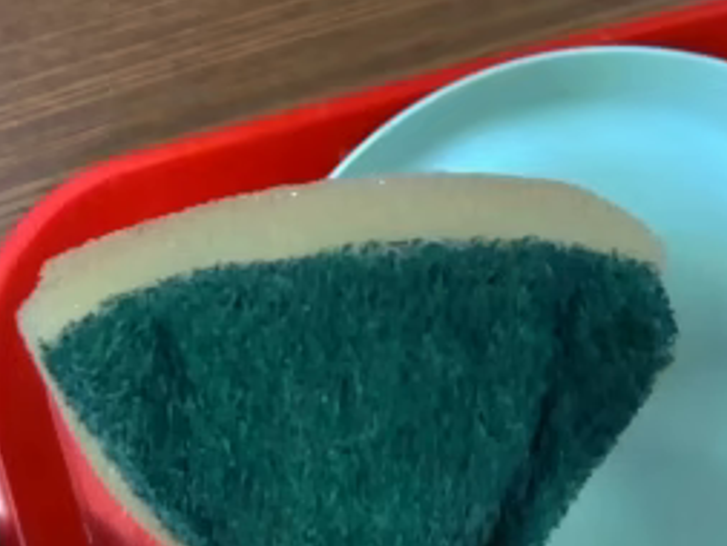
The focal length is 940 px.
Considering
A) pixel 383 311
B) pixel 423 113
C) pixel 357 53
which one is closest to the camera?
pixel 383 311

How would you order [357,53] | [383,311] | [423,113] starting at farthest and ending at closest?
[357,53] → [423,113] → [383,311]

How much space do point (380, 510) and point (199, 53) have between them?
0.175 metres

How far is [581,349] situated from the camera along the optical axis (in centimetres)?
7.8

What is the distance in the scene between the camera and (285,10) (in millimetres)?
233

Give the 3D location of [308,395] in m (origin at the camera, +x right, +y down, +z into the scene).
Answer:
(-0.004, 0.010, 0.074)

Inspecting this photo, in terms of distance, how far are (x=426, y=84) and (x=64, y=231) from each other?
8.7cm

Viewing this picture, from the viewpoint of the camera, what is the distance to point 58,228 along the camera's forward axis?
0.204 meters

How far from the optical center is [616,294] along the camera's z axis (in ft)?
0.254

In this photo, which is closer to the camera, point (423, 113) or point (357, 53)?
point (423, 113)

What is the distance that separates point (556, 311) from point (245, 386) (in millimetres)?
26

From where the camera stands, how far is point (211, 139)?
0.208 m

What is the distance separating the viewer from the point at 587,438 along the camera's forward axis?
0.079 meters

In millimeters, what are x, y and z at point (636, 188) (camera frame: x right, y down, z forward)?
(67, -20, 227)

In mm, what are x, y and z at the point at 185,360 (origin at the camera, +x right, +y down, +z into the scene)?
(-14, 7, 74)

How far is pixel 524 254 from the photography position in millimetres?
76

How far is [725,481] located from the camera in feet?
0.721

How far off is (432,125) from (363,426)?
5.69 inches

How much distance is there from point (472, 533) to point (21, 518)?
14.5 centimetres

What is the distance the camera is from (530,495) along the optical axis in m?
0.079

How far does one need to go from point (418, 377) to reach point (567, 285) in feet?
0.048

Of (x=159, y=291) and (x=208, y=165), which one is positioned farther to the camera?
(x=208, y=165)

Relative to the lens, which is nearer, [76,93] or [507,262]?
[507,262]
